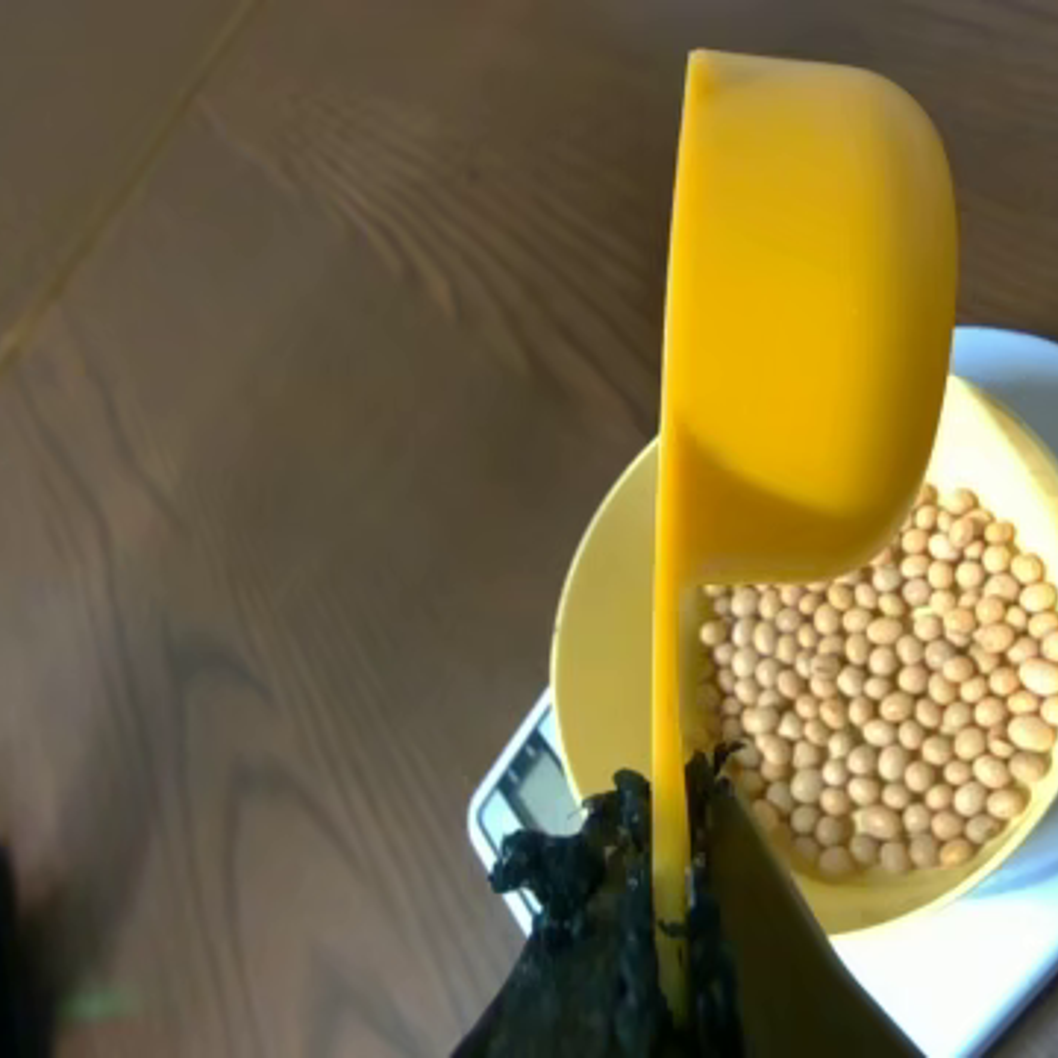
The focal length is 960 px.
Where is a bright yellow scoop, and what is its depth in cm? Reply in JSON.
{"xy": [815, 204], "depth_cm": 9.2}
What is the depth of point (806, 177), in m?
0.093
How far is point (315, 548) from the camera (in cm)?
44.2
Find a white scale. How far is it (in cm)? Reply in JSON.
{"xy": [953, 971], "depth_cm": 20.6}
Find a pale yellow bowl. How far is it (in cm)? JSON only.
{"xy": [595, 627], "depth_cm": 22.8}
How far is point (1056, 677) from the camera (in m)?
0.196
